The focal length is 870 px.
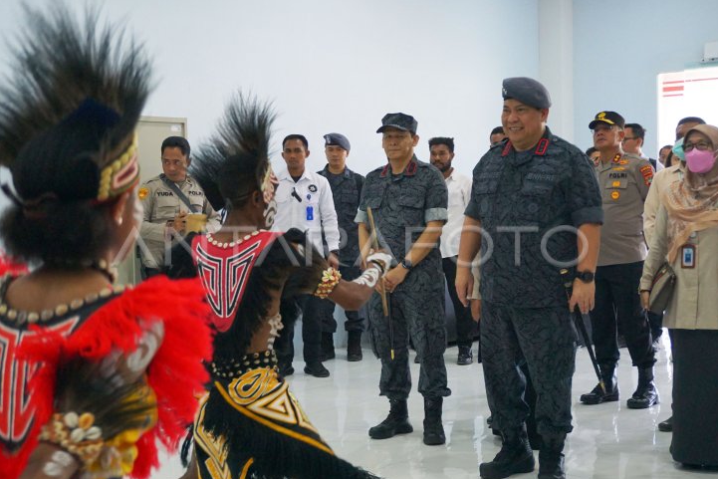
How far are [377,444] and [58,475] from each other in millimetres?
3223

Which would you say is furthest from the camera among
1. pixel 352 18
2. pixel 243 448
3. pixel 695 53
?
pixel 695 53

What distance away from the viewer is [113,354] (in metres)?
1.36

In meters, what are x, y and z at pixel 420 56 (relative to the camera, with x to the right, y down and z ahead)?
(0.63, -1.87, 8.92)

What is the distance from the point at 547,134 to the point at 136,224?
8.02 ft

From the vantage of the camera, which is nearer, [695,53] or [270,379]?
[270,379]

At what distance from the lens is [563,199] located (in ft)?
11.8

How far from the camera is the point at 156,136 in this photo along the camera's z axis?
6.43 m

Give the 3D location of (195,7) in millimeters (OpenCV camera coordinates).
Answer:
(-1256, -1784, 6702)

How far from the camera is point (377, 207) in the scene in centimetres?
456

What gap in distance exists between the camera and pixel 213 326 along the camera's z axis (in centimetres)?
267

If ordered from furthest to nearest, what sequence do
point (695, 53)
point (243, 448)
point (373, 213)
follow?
1. point (695, 53)
2. point (373, 213)
3. point (243, 448)

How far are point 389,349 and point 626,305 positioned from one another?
1.52 meters

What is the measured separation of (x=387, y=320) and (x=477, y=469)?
887 millimetres

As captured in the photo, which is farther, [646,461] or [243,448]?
[646,461]

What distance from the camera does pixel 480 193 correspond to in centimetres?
378

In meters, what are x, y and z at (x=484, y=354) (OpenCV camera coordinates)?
(0.54, 0.50, 3.77)

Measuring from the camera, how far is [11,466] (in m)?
1.45

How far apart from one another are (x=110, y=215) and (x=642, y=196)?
177 inches

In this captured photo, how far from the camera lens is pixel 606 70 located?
1064 centimetres

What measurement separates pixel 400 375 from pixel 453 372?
1921 millimetres

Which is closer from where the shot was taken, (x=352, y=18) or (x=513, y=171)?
(x=513, y=171)

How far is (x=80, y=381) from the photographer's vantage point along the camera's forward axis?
4.39 feet
